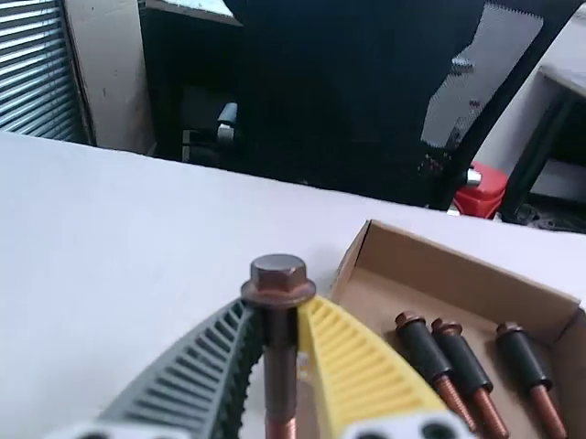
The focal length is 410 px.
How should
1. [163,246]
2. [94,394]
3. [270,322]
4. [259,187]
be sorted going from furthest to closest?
1. [259,187]
2. [163,246]
3. [94,394]
4. [270,322]

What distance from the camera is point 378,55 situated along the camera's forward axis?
0.57m

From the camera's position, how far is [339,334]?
10.3 cm

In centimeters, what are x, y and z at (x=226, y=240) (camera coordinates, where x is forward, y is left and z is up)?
(35.7, 5.7, -1.7)

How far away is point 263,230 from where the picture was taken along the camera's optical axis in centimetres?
38.1

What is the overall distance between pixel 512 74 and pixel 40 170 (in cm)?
63.3

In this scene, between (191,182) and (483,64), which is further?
(483,64)

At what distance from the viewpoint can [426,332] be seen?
274 millimetres

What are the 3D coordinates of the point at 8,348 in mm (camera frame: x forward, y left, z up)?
(226, 155, -70)

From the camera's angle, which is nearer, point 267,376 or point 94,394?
point 267,376

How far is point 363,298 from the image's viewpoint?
0.31 meters

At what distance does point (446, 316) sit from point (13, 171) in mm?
399

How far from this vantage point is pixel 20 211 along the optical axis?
335mm

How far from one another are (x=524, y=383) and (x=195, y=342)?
0.793 feet

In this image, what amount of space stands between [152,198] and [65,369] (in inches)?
7.77

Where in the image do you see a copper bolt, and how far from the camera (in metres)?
[276,286], 0.112 metres

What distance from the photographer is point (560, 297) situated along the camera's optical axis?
0.29 meters

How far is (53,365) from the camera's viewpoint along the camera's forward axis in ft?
0.73
